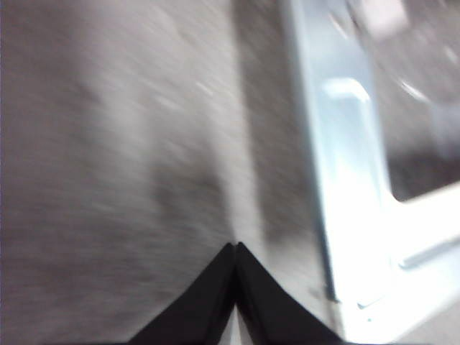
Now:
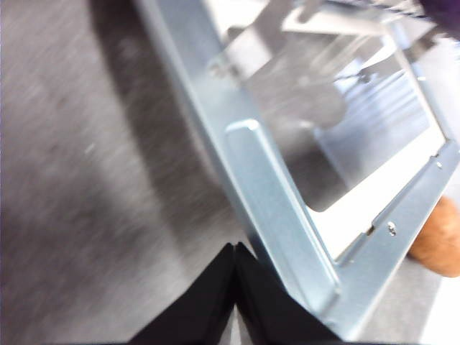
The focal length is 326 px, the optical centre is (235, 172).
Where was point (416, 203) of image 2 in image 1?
out of view
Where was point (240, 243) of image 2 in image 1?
on the gripper
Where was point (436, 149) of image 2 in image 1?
out of view
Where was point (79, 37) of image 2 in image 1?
out of view
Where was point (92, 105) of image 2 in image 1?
[208, 42]
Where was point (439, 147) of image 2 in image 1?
out of view
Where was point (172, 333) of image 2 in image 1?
on the gripper
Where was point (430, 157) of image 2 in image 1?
out of view
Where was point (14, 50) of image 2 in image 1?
out of view
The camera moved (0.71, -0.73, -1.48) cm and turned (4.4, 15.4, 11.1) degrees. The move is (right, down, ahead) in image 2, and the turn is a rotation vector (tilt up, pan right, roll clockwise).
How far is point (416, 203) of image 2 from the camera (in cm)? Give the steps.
Same point in image 1: out of view, so can't triangulate
Estimated depth: about 21.2 cm
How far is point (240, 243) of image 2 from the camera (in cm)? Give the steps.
Same point in image 1: it moves with the camera, so can't triangulate
Estimated depth: about 11.8 cm
